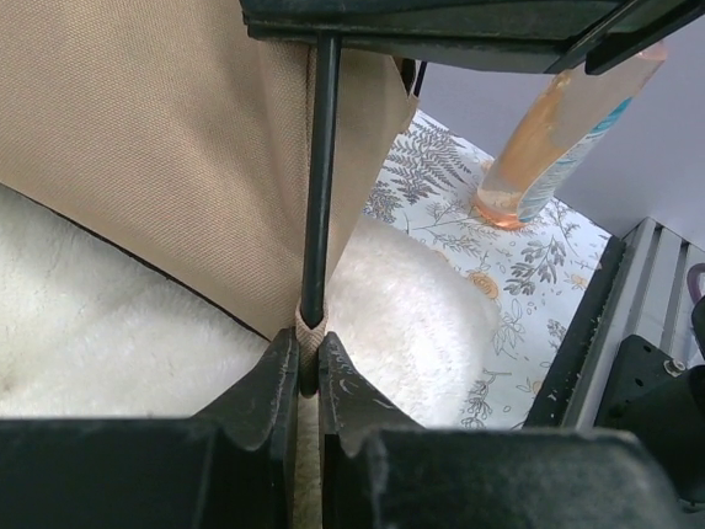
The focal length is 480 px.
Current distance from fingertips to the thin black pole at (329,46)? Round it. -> 8 cm
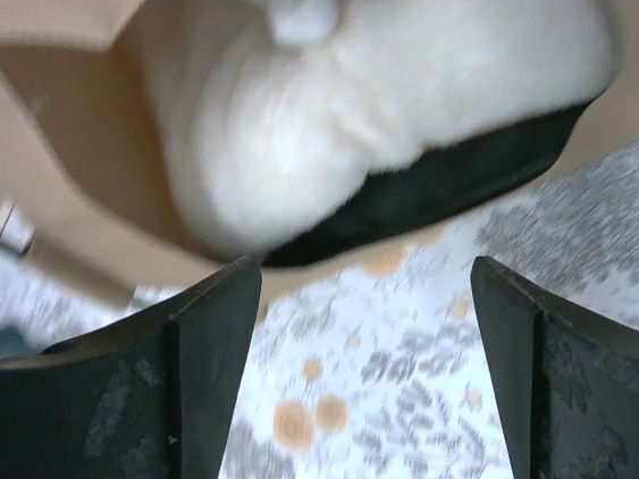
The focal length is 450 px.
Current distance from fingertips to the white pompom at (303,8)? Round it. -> 15 cm
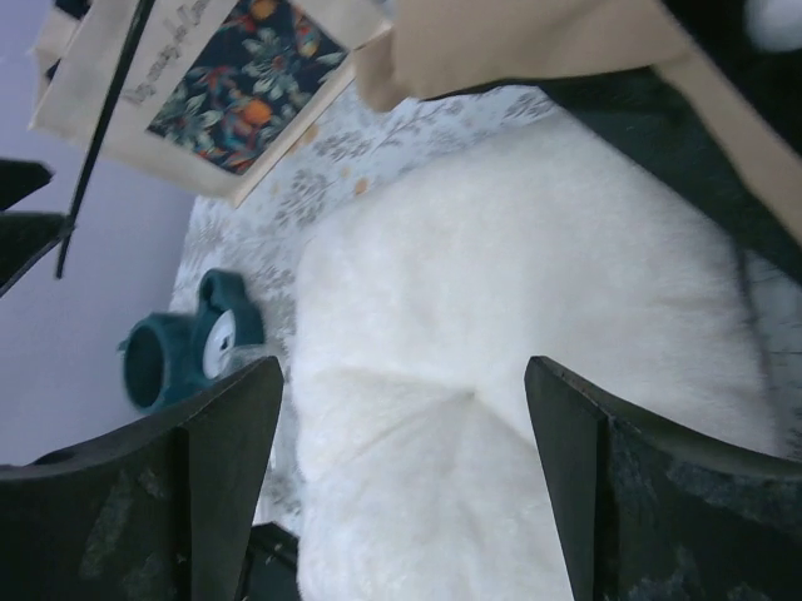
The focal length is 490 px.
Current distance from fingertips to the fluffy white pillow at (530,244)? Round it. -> 16 cm
